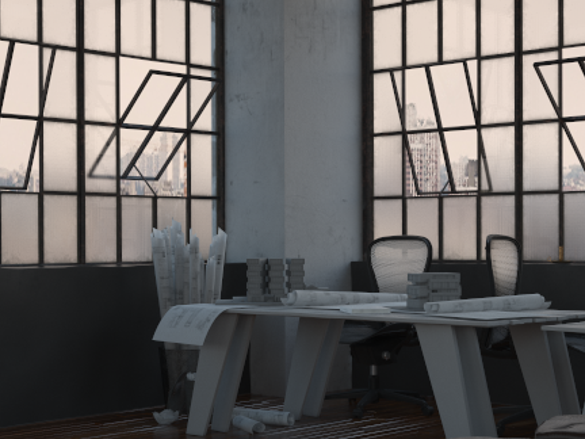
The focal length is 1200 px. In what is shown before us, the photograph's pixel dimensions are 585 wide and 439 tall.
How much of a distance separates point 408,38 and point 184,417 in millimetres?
3124

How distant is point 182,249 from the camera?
743 cm

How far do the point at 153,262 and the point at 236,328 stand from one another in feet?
5.21

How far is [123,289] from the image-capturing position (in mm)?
7414

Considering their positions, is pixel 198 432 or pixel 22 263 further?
pixel 22 263

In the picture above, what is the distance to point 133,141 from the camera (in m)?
7.96

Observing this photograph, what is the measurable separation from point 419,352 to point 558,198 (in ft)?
4.66

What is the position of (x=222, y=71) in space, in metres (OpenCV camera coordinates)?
(-0.49, -1.04, 8.41)

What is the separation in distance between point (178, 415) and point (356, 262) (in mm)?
2150

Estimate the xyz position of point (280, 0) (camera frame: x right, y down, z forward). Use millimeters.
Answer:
(-79, -1462, 8071)

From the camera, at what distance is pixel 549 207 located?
25.1 feet

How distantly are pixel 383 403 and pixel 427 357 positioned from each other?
92.2 inches

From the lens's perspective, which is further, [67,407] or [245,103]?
[245,103]

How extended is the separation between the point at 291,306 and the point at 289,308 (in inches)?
6.3

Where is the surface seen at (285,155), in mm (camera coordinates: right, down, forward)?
(-51, -429, 8043)

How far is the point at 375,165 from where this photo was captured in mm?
8596

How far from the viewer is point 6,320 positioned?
6.77 m

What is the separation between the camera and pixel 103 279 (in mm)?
7295

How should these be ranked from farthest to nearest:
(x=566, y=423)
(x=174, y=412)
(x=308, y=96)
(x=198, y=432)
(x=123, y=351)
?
(x=308, y=96) > (x=123, y=351) > (x=174, y=412) > (x=198, y=432) > (x=566, y=423)

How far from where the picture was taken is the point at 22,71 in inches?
279

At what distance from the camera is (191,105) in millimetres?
8014

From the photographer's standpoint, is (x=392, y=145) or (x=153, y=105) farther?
(x=392, y=145)

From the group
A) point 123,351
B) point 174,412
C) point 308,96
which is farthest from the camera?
point 308,96
